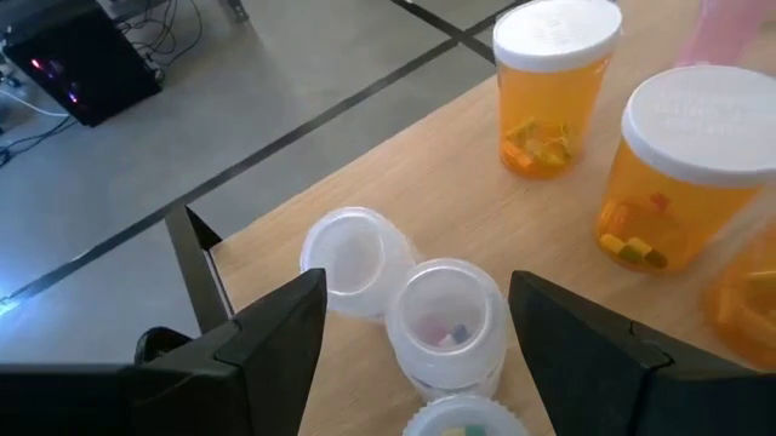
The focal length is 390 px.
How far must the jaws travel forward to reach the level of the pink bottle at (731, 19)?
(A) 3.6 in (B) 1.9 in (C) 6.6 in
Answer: (A) 3.6 in
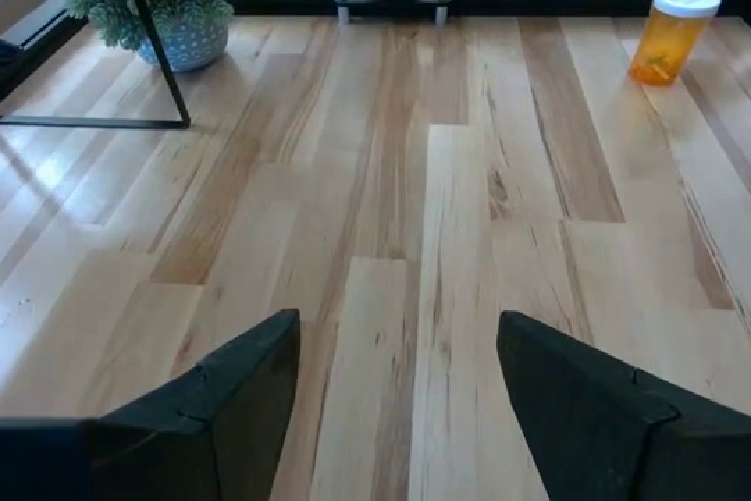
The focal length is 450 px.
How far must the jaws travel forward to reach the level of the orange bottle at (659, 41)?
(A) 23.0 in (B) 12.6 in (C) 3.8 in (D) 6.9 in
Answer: (B) 12.6 in
